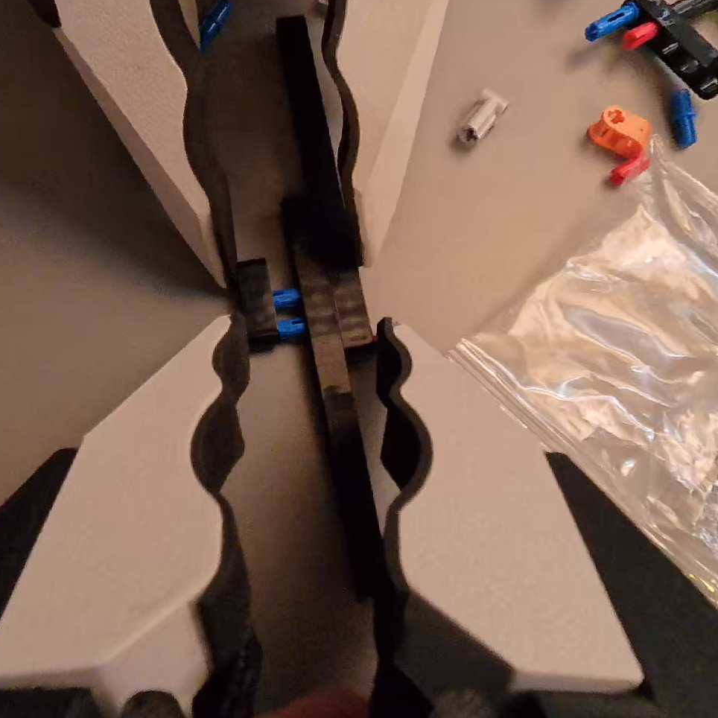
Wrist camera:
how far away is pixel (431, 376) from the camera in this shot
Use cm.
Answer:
Approx. 11.2 centimeters.
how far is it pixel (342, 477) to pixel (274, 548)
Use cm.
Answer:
Approx. 2.3 centimeters.
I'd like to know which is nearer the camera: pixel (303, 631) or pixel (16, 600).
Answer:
Pixel (16, 600).
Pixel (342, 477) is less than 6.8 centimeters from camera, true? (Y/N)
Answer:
N.
